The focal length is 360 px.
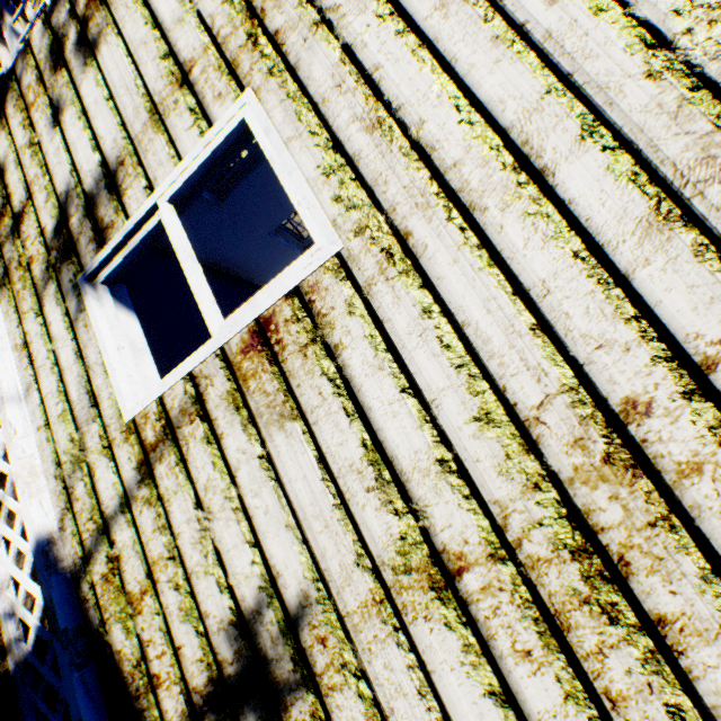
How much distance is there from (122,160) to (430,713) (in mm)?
3161

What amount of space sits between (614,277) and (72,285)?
2.95 metres

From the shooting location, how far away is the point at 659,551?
42.0 inches

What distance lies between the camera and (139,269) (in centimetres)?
427

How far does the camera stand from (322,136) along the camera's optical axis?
5.32ft

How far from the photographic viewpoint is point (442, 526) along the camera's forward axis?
1.32 meters

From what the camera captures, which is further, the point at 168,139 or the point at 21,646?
the point at 21,646

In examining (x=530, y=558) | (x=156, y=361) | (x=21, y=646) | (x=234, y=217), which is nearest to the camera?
(x=530, y=558)

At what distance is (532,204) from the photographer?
1.26m

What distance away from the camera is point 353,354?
59.3 inches

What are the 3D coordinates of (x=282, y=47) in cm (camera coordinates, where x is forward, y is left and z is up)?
(174, 38, 151)

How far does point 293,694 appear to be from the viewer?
5.04ft

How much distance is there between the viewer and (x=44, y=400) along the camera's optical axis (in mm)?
2408

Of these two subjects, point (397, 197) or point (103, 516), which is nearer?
point (397, 197)

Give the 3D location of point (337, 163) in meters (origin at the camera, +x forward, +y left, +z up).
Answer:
(1.58, 0.10, 0.86)

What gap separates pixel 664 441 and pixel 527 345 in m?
0.47

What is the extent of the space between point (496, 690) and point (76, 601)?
237 cm

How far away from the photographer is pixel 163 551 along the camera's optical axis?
1890mm

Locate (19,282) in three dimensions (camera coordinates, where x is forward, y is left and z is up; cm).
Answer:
(262, 247, 57)

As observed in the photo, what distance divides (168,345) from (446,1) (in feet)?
12.4

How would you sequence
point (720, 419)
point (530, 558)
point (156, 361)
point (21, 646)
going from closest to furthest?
point (720, 419), point (530, 558), point (21, 646), point (156, 361)

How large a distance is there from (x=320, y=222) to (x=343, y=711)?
2.02m

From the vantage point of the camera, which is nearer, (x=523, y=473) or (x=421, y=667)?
(x=523, y=473)
